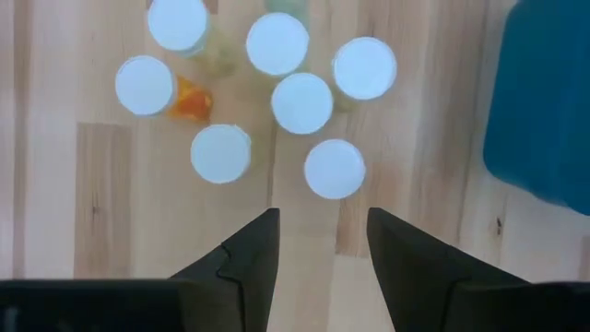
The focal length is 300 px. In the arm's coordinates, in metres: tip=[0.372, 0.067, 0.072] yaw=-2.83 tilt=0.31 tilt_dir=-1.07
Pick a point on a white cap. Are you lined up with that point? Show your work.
White cap: at (335, 170)
Spot straight below the gripper: (324, 207)
Error right in the picture ≈ 0.004 m
Error up in the picture ≈ 0.016 m
Picture right, in the arm's axes = (cos(yaw), sin(yaw)) = (cos(-2.83), sin(-2.83)) = (-0.952, -0.307)
Picture up, in the arm's axes = (-sin(yaw), cos(yaw)) = (0.307, -0.952)
Move = error right × picture right + error up × picture up = 0.004 × (-0.952, -0.307) + 0.016 × (0.307, -0.952) = (0.001, -0.016) m
Target = tip + move = (0.372, 0.067) + (0.001, -0.016) = (0.373, 0.051) m
Distance to move = √(0.001² + (-0.016)²) = 0.016 m
Lined up (within 0.02 m)? 0.016 < 0.02, so yes
